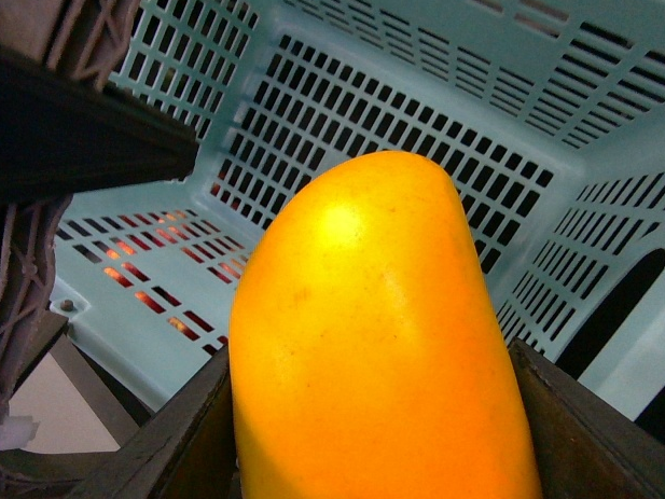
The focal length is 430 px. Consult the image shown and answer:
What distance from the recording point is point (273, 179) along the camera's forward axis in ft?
1.356

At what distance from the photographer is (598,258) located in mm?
231

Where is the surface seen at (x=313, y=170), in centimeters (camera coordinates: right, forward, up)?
(-1.8, 39.5, 7.2)

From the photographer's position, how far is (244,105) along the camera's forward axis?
1.368ft

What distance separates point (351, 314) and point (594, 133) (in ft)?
0.900

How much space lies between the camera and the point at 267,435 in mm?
73

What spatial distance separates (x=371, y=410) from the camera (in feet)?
0.225

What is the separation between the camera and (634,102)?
0.221 meters

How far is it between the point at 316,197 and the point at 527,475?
0.205ft

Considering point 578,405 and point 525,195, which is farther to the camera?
point 525,195

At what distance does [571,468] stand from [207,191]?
1.329 feet

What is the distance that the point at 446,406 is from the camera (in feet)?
0.226

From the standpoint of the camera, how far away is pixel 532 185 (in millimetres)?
337

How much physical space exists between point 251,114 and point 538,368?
15.21 inches

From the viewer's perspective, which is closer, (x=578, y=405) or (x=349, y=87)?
(x=578, y=405)

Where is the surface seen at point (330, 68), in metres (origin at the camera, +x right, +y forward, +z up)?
(-0.002, 0.392, 0.165)

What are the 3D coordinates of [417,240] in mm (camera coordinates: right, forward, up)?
(15, 74, 1)

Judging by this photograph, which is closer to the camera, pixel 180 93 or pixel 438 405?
pixel 438 405

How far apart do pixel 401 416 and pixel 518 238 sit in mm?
315

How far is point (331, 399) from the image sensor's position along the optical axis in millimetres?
69
